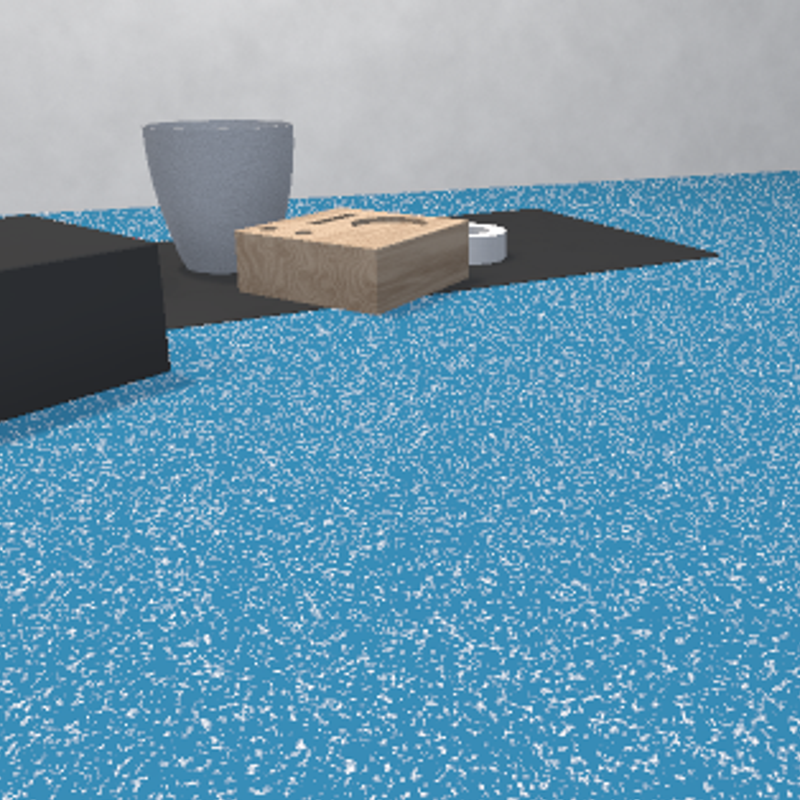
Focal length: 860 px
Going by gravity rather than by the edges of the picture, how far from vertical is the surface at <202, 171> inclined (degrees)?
6
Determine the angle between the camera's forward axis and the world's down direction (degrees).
68
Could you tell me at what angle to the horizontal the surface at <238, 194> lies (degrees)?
80
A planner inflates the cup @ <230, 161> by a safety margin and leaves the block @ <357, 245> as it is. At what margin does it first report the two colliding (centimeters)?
2
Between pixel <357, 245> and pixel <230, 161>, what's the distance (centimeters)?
12
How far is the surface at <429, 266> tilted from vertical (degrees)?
0
